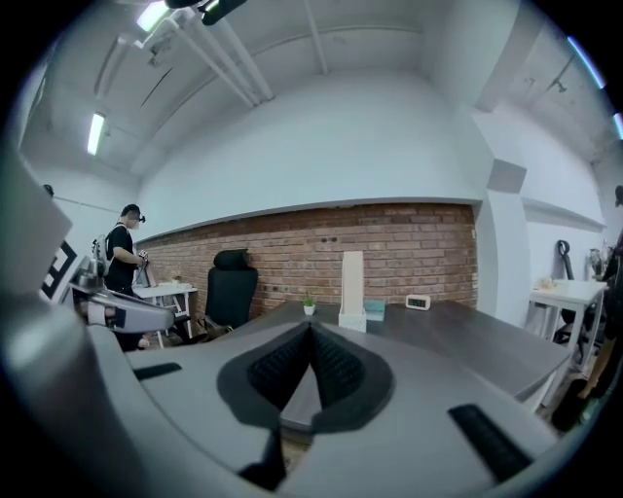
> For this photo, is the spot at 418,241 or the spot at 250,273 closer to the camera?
the spot at 418,241
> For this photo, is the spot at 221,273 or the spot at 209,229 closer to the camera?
the spot at 221,273
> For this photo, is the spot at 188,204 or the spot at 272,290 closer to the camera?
the spot at 272,290
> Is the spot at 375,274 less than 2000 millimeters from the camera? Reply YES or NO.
YES
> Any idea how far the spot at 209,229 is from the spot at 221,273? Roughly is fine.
~613 millimeters
